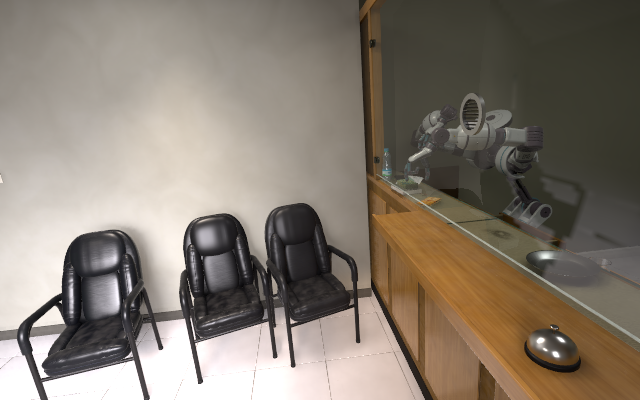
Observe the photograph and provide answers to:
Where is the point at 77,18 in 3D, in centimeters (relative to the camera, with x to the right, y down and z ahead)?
(-158.4, -118.5, 212.7)

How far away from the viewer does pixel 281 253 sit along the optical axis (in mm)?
2266

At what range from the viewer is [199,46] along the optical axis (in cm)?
223.0

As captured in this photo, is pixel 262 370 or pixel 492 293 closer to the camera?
pixel 492 293

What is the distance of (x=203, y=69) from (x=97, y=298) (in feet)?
5.435

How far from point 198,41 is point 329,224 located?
1.617 m

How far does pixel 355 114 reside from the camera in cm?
243.3

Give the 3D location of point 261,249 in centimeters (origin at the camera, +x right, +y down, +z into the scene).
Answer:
(-47.1, 39.9, 262.3)

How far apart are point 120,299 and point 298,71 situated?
76.30 inches

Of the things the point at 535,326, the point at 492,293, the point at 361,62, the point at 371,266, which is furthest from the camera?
the point at 371,266

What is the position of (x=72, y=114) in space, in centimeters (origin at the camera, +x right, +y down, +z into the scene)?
(-171.8, -59.4, 226.2)

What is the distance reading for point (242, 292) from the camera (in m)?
2.250

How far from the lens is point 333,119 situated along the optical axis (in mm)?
2427

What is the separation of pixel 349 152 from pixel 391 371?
1.513 meters

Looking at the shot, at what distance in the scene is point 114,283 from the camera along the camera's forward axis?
2099mm

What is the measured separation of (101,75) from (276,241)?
1644 mm

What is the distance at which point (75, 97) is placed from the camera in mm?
2238

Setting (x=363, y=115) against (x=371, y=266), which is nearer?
(x=363, y=115)

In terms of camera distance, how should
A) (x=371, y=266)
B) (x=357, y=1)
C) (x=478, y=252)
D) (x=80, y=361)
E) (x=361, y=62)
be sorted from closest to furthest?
(x=478, y=252) → (x=80, y=361) → (x=357, y=1) → (x=361, y=62) → (x=371, y=266)

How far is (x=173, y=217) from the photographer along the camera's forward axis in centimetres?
249.7

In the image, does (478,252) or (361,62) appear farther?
(361,62)

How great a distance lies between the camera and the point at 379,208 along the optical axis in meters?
2.351

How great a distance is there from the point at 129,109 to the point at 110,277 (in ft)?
3.773
